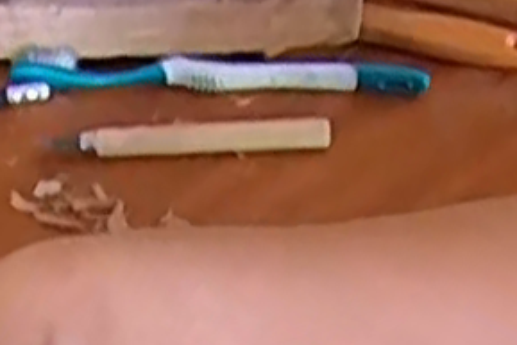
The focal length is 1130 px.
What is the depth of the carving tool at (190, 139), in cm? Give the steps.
Edge pixels: (51, 144), (331, 135)
Real size parallel to the image plane ≈ 12.1 cm
Size in the image = sqrt((331 - 51)^2 + (144 - 135)^2) = 280 px
Distance = focal length * real size / size in the image = 1130 * 12.1 / 280 = 48.8 cm
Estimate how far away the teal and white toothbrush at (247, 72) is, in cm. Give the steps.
Edge pixels: (10, 72), (431, 79)
Real size parallel to the image plane ≈ 19.1 cm
Size in the image = sqrt((431 - 10)^2 + (79 - 72)^2) = 421 px
Distance = focal length * real size / size in the image = 1130 * 19.1 / 421 = 51.3 cm
